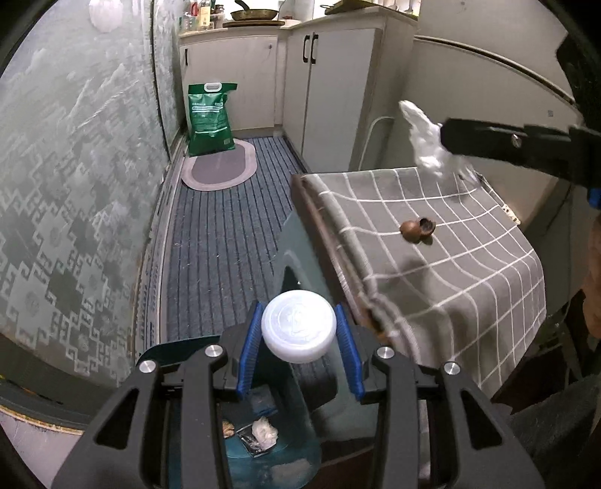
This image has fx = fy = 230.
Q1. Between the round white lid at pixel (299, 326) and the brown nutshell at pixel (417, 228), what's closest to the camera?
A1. It's the round white lid.

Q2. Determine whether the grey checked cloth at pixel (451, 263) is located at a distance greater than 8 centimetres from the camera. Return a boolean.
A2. true

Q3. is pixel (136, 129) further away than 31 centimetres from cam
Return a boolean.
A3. true

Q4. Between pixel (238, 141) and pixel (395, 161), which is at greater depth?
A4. Pixel (238, 141), it's more distant.

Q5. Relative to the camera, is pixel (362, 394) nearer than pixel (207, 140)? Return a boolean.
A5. true

